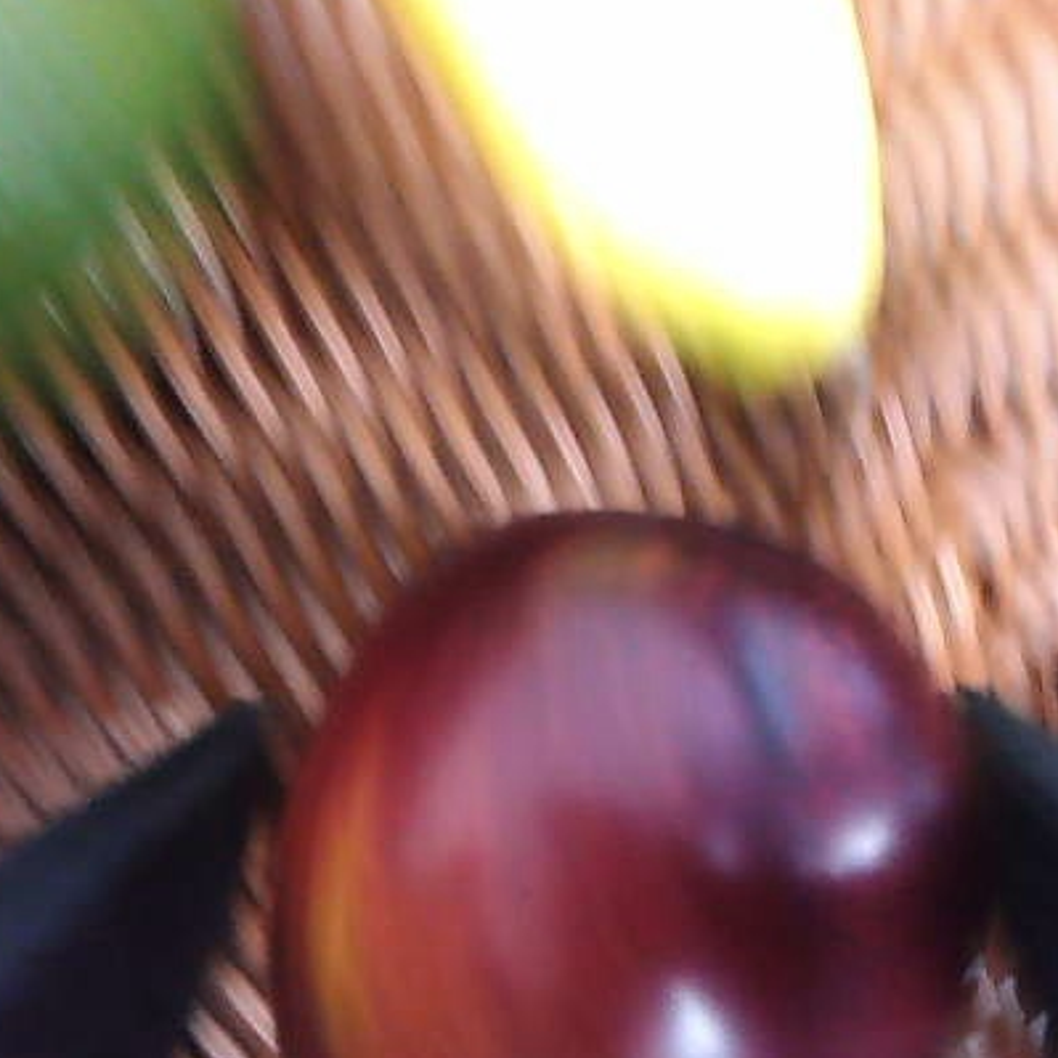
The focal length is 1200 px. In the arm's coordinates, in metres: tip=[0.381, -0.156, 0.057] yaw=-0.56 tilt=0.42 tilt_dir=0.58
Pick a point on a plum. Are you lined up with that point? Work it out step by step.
Plum: pixel (621, 810)
Where the gripper would land: (626, 728)
Gap right in the picture ~ -0.007 m
Gap up in the picture ~ 0.002 m
Picture right, in the arm's axes = (cos(yaw), sin(yaw)) = (cos(-0.56), sin(-0.56)) = (0.847, -0.531)
Picture up, in the arm's axes = (-sin(yaw), cos(yaw)) = (0.531, 0.847)
Move = gap right * picture right + gap up * picture up = -0.007 * (0.847, -0.531) + 0.002 * (0.531, 0.847) = (-0.005, 0.005) m
Target = tip + move = (0.381, -0.156) + (-0.005, 0.005) = (0.376, -0.151) m
Length of the move = sqrt((-0.005)**2 + 0.005**2) = 0.007 m
Lined up (within 0.02 m)? 0.007 < 0.02, so yes
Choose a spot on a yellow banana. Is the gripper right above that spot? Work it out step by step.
Yellow banana: pixel (621, 64)
Where the gripper would land: (626, 728)
Gap right in the picture ~ -0.004 m
Gap up in the picture ~ 0.061 m
Picture right, in the arm's axes = (cos(yaw), sin(yaw)) = (cos(-0.56), sin(-0.56)) = (0.847, -0.531)
Picture up, in the arm's axes = (-sin(yaw), cos(yaw)) = (0.531, 0.847)
Move = gap right * picture right + gap up * picture up = -0.004 * (0.847, -0.531) + 0.061 * (0.531, 0.847) = (0.029, 0.054) m
Target = tip + move = (0.381, -0.156) + (0.029, 0.054) = (0.410, -0.102) m
Length of the move = sqrt(0.029**2 + 0.054**2) = 0.061 m
Lined up (within 0.02 m)? 0.061 >= 0.02, so no
